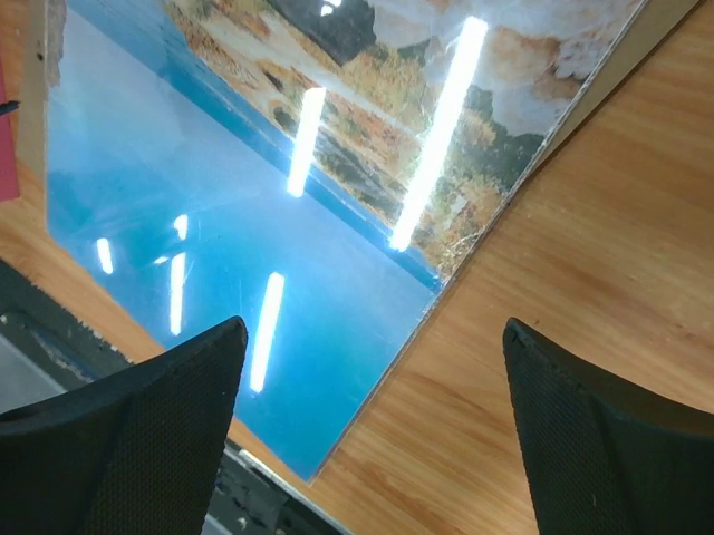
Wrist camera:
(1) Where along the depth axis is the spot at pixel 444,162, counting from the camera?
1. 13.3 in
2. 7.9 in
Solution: 2
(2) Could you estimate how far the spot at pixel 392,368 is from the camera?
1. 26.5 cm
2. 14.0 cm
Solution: 1
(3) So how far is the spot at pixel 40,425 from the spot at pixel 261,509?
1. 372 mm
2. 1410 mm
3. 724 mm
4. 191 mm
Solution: 1
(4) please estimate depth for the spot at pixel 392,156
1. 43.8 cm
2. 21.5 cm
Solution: 2
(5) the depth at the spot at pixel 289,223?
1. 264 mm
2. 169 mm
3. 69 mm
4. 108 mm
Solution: 1
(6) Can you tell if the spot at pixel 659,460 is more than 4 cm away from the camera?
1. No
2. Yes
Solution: 2
